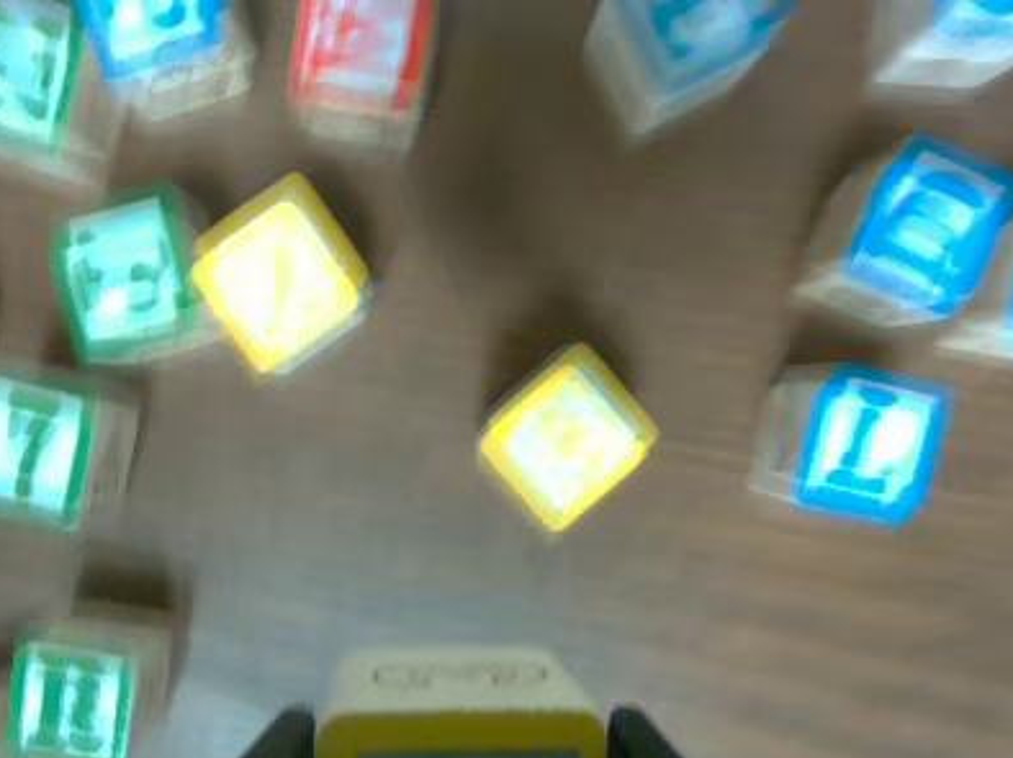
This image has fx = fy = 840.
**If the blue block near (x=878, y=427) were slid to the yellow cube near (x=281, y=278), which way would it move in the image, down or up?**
Up.

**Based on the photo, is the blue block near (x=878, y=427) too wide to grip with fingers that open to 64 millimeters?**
No.

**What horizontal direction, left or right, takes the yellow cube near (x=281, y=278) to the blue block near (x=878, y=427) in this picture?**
Right.

